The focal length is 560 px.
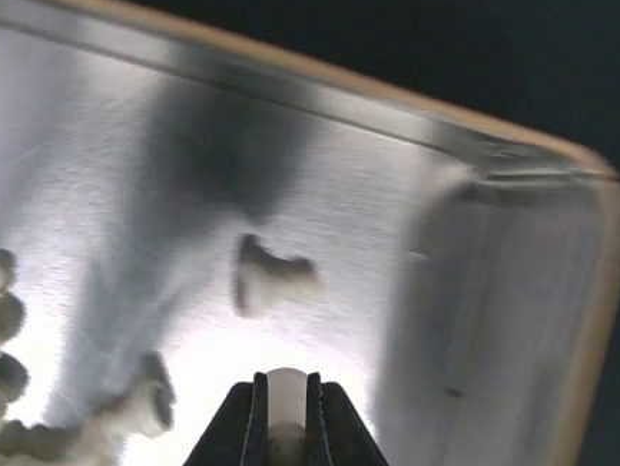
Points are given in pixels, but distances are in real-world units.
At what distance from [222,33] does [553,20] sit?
106 mm

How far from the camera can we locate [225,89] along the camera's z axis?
0.16m

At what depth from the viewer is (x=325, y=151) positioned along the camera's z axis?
0.17m

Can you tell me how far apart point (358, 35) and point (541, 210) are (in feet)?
0.24

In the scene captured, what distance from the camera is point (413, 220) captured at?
6.80 inches

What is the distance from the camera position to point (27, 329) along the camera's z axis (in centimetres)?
15.2

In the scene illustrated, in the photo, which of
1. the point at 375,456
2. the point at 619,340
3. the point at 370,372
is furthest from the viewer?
the point at 619,340

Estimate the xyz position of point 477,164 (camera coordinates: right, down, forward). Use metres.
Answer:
(0.051, -0.021, 0.173)

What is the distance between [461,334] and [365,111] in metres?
0.08

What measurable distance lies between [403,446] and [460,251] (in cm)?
6.3

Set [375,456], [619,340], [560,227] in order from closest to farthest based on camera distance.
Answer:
[375,456] < [560,227] < [619,340]

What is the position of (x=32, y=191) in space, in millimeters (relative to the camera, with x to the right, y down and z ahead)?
(-76, -11, 150)

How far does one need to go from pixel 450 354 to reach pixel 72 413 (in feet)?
0.37

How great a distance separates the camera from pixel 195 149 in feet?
0.52

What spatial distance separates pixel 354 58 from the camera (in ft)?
0.55

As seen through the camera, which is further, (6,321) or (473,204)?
(473,204)

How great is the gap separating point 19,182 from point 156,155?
1.48 inches

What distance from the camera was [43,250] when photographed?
151mm

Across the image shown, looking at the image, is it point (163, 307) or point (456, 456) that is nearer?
point (163, 307)

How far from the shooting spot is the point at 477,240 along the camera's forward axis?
0.582 ft

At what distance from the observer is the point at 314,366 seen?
0.558 ft

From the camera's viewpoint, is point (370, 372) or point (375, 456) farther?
point (370, 372)

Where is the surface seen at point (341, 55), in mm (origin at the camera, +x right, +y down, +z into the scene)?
(9, -53, 168)
